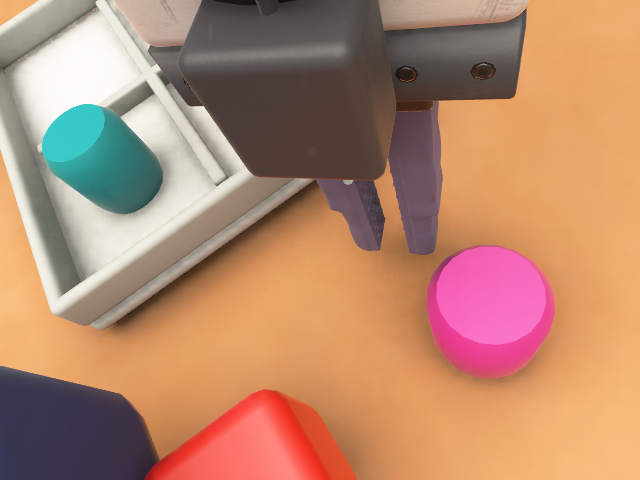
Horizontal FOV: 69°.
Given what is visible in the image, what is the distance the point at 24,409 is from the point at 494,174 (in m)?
0.215

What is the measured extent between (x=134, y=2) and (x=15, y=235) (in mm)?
273

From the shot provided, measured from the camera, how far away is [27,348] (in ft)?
0.871

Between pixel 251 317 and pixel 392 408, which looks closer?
pixel 392 408

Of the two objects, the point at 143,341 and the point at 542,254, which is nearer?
the point at 542,254

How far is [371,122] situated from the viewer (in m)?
0.083

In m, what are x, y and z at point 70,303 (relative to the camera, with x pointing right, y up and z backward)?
(-0.117, -0.030, -0.219)

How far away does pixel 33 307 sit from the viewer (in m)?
0.278

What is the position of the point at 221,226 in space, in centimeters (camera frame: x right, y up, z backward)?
(-5.0, 0.7, -23.7)

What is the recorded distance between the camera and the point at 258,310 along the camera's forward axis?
0.238 metres

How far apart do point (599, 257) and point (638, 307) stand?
0.083ft

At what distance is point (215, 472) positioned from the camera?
12.7 centimetres

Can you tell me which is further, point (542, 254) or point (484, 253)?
point (542, 254)

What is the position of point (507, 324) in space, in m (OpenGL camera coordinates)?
(0.063, -0.028, -0.157)

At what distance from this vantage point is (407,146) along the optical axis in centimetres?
13.7

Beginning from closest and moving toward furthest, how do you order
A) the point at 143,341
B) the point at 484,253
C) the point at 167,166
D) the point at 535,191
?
the point at 484,253
the point at 535,191
the point at 143,341
the point at 167,166

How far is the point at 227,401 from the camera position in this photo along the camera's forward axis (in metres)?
0.221

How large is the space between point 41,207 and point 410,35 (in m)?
0.248

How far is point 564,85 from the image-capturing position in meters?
0.248

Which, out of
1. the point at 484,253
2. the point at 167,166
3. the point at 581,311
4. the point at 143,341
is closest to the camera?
the point at 484,253

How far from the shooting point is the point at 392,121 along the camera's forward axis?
0.328ft

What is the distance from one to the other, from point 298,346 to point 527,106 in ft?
0.568

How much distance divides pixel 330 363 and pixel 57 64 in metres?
0.307
